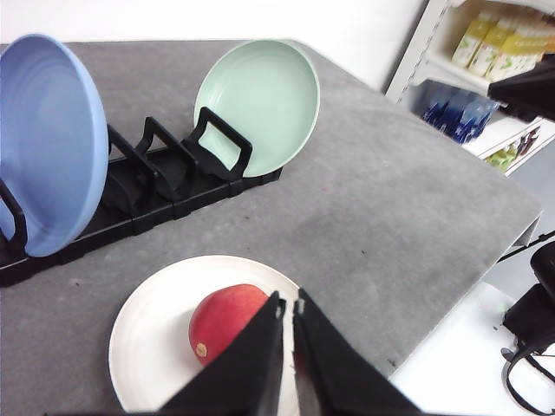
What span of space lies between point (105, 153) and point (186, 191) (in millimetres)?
171

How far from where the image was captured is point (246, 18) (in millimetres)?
1038

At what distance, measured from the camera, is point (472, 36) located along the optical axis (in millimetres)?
1580

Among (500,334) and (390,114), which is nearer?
(500,334)

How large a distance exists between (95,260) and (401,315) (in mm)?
354

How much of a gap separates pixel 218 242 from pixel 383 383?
41.9cm

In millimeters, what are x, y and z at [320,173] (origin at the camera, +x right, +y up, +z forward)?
(54, 57, 664)

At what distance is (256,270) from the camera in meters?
0.439

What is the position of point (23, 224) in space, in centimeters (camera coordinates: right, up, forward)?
(-22.9, -1.5, 34.3)

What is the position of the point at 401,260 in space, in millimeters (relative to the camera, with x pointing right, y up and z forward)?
(159, -76, 560)

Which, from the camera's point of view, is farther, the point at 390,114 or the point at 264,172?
the point at 390,114

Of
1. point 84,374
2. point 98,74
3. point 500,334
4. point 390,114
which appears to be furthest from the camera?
point 390,114

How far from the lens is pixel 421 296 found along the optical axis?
516mm

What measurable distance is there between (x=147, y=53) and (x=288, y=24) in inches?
19.58

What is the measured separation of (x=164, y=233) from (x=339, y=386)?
0.422 meters

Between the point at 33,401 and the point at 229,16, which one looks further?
the point at 229,16

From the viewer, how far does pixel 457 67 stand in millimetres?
1642

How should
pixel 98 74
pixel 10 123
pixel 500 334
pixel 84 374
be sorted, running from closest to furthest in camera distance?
pixel 84 374, pixel 10 123, pixel 500 334, pixel 98 74

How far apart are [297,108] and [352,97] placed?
448mm

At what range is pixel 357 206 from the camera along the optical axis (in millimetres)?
626

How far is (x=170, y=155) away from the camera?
1.814ft

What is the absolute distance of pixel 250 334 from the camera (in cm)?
9.5

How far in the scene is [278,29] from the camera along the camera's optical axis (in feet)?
3.758
